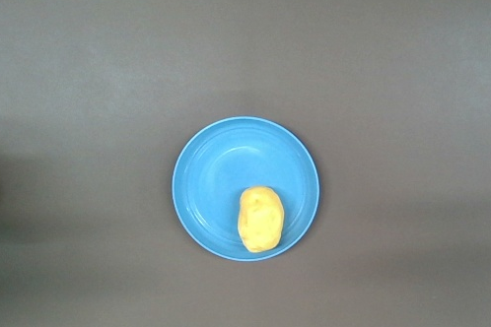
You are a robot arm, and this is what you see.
**Choose which is longer in real life, the blue plate seen at column 237, row 154 or the potato.**
the blue plate

**Down or up in the picture: which way must the blue plate seen at column 237, row 154 go to end up at the potato?**
down

